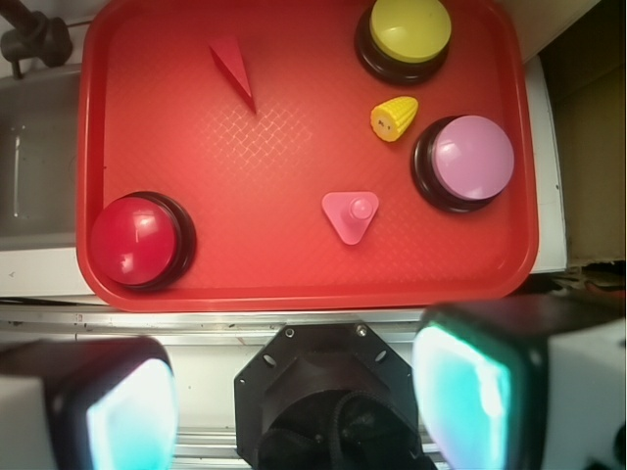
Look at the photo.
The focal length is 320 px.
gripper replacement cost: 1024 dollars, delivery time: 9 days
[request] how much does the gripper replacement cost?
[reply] 1024 dollars
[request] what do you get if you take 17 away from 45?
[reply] 45 minus 17 is 28.
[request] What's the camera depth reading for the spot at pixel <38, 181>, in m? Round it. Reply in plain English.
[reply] In this image, the depth of the spot at pixel <38, 181> is roughly 0.33 m.
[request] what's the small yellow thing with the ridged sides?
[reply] it looks like a toy piece of corn.
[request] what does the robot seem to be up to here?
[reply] it looks like it's getting ready to pick up or press things on a tray.
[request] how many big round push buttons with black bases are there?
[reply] three
